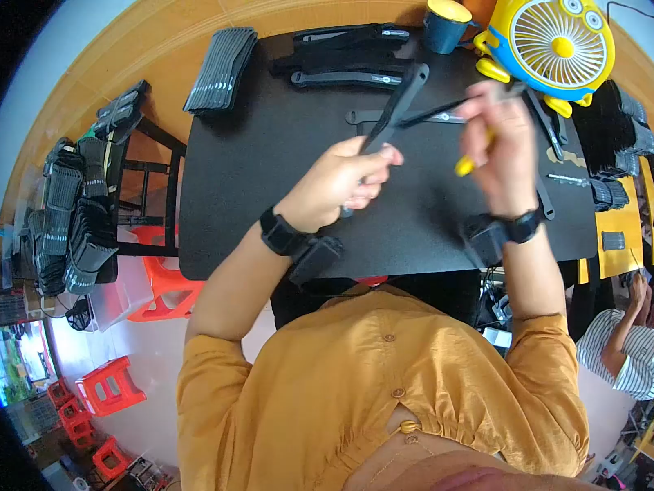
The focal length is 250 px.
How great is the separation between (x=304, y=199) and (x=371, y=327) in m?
0.170

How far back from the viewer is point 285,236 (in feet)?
0.845

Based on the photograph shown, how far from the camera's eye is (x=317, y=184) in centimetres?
24.9

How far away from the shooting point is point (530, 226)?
0.677 feet

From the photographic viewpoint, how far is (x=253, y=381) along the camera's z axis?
226 millimetres

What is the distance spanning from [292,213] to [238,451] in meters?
0.234

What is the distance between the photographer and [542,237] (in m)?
0.225

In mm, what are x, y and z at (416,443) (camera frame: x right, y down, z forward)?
(70, 168, 153)

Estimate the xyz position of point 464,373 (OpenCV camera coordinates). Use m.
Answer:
(0.141, 0.135, 0.208)

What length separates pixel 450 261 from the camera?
32.9 centimetres

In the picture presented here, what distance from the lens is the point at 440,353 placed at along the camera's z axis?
0.230 m

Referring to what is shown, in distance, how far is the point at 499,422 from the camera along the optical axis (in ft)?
0.480

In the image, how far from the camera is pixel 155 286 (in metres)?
0.734

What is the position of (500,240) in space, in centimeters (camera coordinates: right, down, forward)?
(19.7, -0.7, 23.7)
